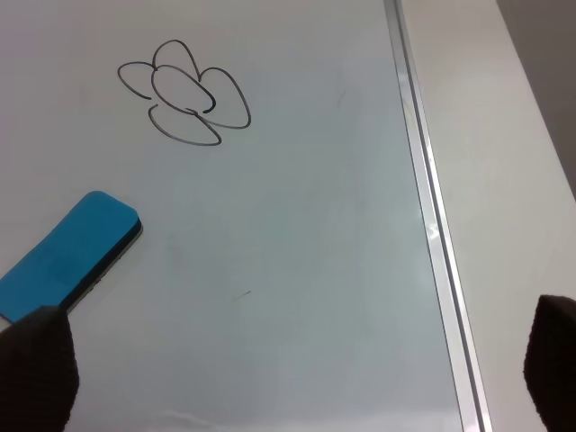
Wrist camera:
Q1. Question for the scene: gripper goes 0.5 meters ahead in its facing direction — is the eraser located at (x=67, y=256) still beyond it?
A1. No.

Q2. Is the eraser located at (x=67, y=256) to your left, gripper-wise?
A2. Yes.

